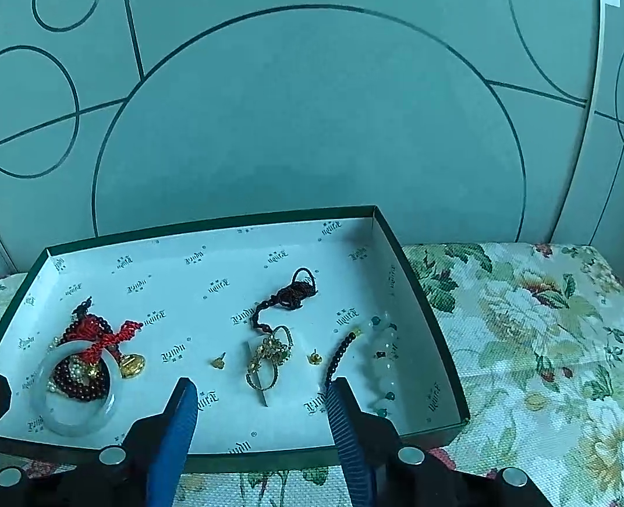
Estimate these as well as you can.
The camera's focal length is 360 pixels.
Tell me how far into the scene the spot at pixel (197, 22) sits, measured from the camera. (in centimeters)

24.1cm or so.

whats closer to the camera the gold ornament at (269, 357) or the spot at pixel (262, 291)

The gold ornament at (269, 357) is in front.

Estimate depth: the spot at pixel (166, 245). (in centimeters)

Roughly 31.5cm from the viewpoint.

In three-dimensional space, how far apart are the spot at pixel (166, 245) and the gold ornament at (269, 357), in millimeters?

They're about 160mm apart.

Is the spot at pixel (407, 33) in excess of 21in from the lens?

no

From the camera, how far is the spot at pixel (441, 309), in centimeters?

That's 27.4cm.

